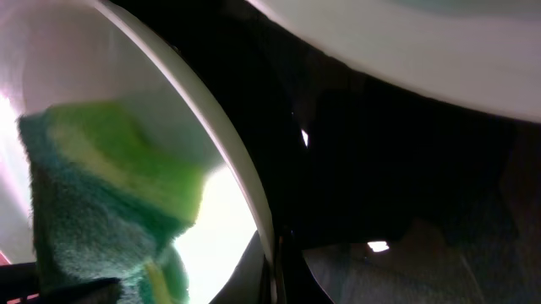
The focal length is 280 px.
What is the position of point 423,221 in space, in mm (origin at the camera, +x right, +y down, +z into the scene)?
(44, 20, 77)

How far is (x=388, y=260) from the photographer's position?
8.6 cm

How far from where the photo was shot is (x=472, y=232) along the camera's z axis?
0.073 meters

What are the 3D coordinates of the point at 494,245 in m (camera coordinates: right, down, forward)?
(0.060, 0.025, 0.072)

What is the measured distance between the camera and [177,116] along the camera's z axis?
0.316 feet

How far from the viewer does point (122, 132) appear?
10.2 cm

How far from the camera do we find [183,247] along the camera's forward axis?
0.121 meters

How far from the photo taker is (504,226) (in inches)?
2.72

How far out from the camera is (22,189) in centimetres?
16.3

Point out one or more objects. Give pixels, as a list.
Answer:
- sponge (101, 194)

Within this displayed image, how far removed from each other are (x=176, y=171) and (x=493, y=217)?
0.320ft

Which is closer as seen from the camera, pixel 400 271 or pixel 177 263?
pixel 400 271

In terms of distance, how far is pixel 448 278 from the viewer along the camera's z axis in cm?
8.1

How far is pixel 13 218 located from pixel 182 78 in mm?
159

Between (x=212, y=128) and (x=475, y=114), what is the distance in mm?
70

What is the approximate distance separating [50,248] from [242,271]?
0.063 m

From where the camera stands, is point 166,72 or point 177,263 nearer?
point 166,72
